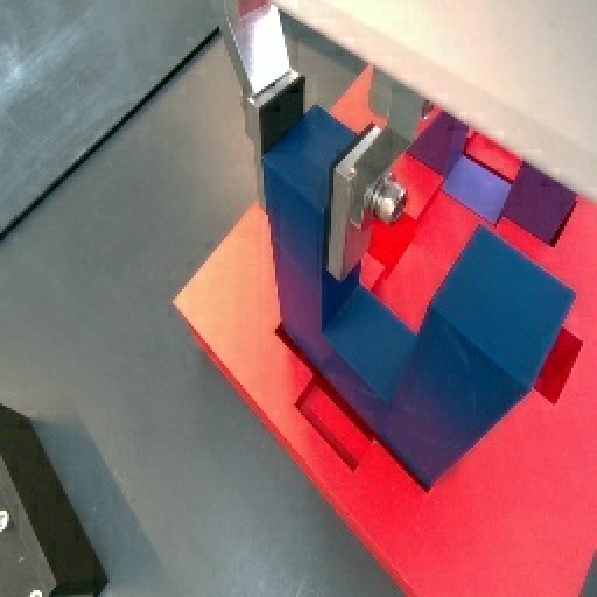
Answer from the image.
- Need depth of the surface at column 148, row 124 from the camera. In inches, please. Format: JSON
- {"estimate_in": 15.1}
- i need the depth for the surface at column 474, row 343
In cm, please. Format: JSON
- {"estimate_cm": 9.8}
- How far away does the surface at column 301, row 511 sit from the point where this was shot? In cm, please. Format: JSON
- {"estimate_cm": 22.8}
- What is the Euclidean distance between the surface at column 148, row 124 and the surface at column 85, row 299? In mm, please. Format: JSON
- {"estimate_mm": 159}
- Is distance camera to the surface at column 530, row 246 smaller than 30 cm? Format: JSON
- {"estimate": true}
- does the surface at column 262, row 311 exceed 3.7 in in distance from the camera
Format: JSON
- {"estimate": true}
